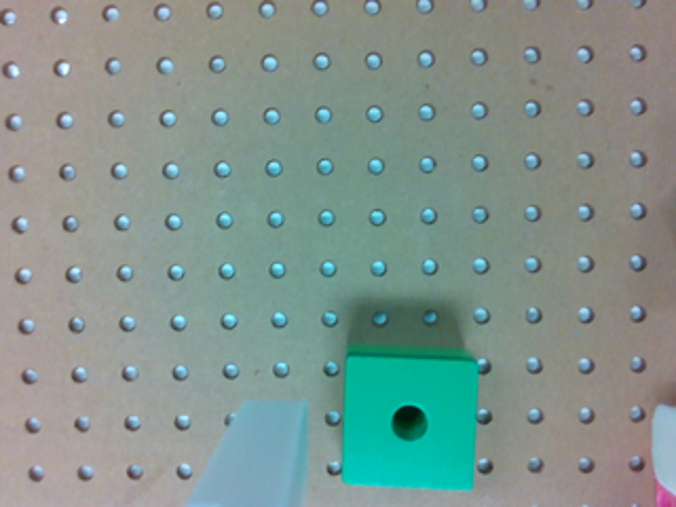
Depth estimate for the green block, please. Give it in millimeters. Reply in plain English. 318 mm or so.
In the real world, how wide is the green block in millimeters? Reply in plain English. Something like 58 mm.
